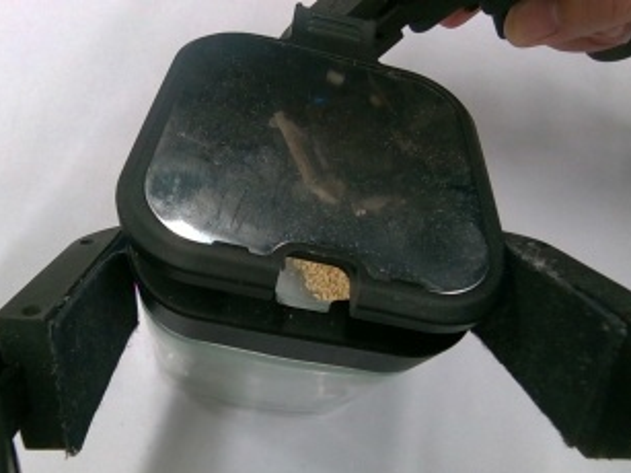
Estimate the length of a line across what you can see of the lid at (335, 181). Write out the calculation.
Actual span ~ 6.7 cm
Edge pixels: (136, 142), (496, 214)
Apparent span = sqrt((496 - 136)**2 + (214 - 142)**2) = 367 px
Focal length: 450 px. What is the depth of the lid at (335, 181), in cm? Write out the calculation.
Depth = focal length * actual span / apparent span = 450 * 6.7 / 367 = 8.2 cm
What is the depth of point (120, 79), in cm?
22.0
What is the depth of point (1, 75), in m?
0.211
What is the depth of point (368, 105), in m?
0.092
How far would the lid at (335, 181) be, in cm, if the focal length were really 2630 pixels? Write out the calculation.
Depth = focal length * actual span / apparent span = 2630 * 6.7 / 367 = 48.0 cm
